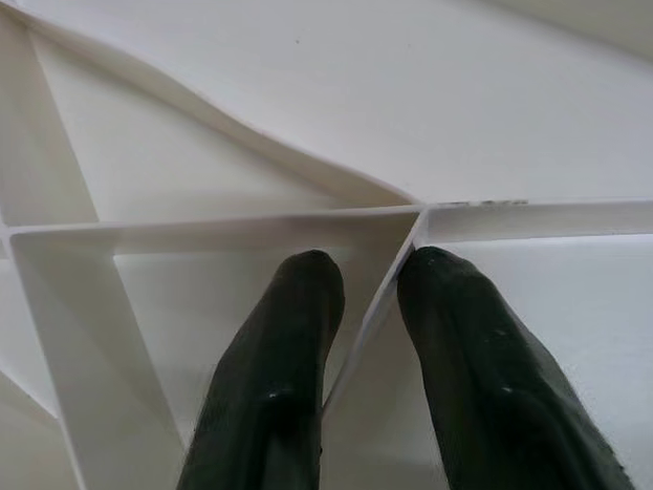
Looking at this photo, what's the depth of the spot at (x=618, y=347)? Measure in m. -> 0.104
Camera-to-spot at (x=96, y=167) range? Measure in m. -> 0.132
Can you tell if the spot at (x=204, y=413) is closer to the camera than the spot at (x=491, y=139)? Return a boolean. -> true
The spot at (x=583, y=248) — depth? Measure in m. -> 0.109
how far away is the spot at (x=259, y=317) from the spot at (x=618, y=347)
Measure in m. -> 0.090
